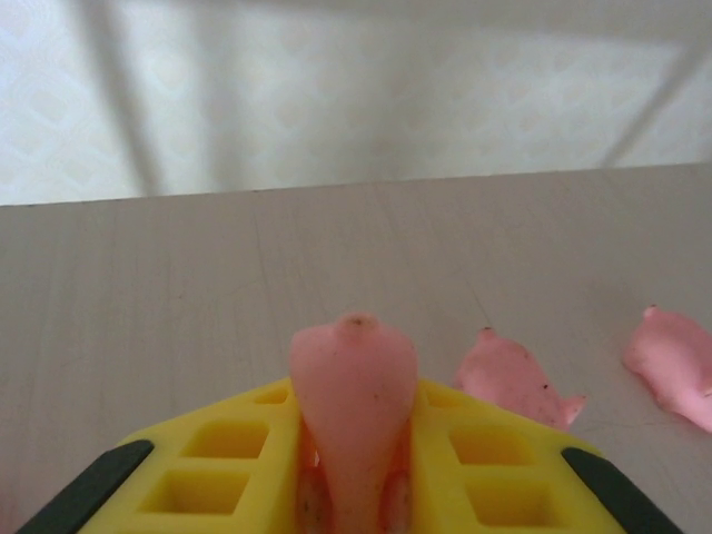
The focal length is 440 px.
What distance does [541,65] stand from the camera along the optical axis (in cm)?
40.6

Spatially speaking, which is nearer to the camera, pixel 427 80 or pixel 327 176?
pixel 427 80

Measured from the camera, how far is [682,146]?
543 millimetres

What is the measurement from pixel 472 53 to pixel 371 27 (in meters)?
0.098

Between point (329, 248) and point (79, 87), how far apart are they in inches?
11.21

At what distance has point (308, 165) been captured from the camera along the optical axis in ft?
1.473

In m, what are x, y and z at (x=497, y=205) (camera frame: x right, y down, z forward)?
(0.076, -0.032, 0.232)

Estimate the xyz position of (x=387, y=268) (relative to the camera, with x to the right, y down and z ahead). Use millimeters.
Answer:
(15, 2, 193)

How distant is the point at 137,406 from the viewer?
140mm

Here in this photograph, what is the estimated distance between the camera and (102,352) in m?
0.150

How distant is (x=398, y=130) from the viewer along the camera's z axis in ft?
1.429

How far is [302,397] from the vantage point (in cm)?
7.6

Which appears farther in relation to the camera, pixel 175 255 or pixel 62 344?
pixel 175 255

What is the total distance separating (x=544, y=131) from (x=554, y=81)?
0.062 meters

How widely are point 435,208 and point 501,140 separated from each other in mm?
299

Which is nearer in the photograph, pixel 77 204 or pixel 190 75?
pixel 77 204

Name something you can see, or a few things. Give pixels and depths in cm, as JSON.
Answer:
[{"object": "small pink plastic pig toy", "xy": [353, 367], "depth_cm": 7.1}]

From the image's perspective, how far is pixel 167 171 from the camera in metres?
0.421
